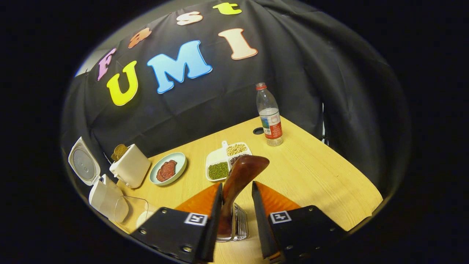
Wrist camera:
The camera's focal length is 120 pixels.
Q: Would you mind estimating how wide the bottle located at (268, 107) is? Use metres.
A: ~0.057 metres.
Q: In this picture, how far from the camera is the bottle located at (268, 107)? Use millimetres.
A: ~300 millimetres.
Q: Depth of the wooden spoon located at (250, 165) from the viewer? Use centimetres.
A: ~9.4 centimetres.
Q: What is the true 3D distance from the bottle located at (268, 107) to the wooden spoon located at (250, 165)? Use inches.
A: ~9.7 inches.
